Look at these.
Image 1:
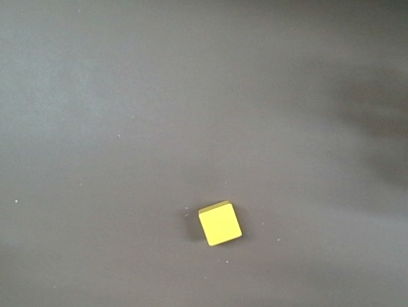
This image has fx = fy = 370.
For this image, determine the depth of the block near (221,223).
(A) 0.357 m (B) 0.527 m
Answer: B
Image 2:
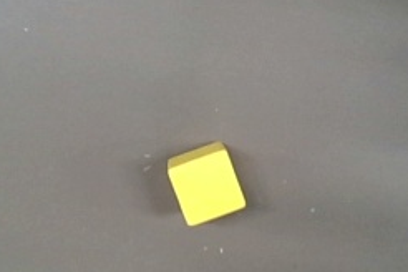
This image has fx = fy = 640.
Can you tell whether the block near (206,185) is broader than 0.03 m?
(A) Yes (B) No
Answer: A
